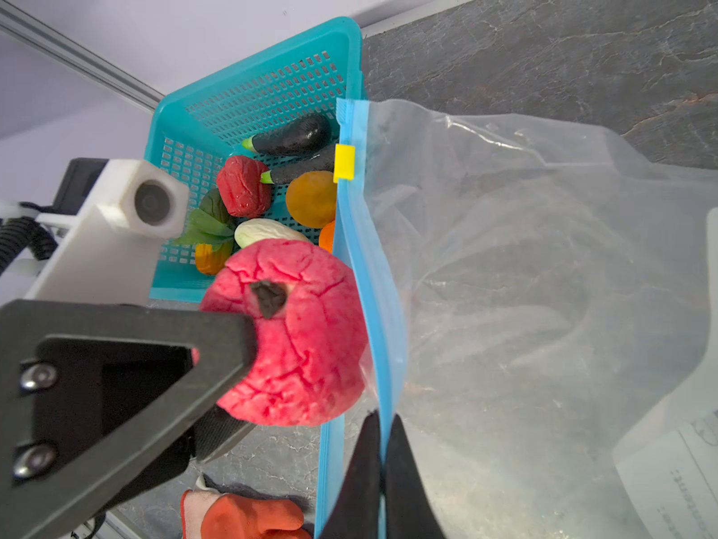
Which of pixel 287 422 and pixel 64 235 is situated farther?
pixel 64 235

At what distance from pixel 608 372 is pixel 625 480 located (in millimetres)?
73

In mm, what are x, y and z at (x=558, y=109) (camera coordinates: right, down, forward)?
(189, -142, 269)

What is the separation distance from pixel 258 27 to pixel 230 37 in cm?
5.8

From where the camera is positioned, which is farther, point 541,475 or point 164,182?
point 541,475

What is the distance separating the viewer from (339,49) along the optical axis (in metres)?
0.299

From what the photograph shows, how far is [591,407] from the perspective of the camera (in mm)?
232

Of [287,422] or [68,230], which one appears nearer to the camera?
[287,422]

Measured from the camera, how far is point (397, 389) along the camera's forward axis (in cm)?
8.6

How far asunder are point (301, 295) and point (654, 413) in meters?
0.281

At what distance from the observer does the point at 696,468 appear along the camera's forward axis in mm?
198

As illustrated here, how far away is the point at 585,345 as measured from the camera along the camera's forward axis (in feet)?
0.783

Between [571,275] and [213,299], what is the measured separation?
0.274 m

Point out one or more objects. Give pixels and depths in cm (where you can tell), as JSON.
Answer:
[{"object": "zip-top bag", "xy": [527, 280], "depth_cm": 26.6}, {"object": "red toy apple", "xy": [294, 336], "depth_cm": 9.2}, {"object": "teal basket", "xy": [248, 93], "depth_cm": 37.5}, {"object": "blue zipper", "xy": [371, 280]}]

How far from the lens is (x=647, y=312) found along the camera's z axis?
22.0cm

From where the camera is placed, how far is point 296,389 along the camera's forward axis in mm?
93

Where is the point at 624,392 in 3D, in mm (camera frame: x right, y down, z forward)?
(207, 90, 223)

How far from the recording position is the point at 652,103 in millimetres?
232
